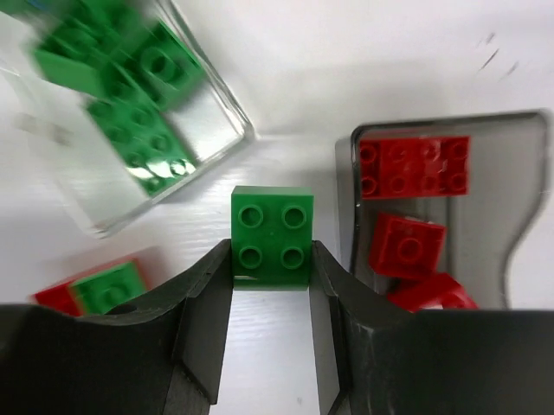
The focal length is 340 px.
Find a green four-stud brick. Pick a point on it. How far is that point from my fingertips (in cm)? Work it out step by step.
Where the fingertips would meet: at (271, 248), depth ≈ 14.9 cm
Green four-stud brick: at (272, 226), depth ≈ 13.1 cm
Ahead = object depth − fingertip depth = 13.1 − 14.9 = -1.8 cm
Right of the fingertips ≈ 0.1 cm
Down from the fingertips ≈ -1.1 cm
Straight-line distance = √(ahead² + right² + down²) = √((-1.8)² + 0.1² + (-1.1)²) = 2.1 cm
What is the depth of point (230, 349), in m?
0.215
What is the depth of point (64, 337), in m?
0.040
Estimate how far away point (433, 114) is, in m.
0.194
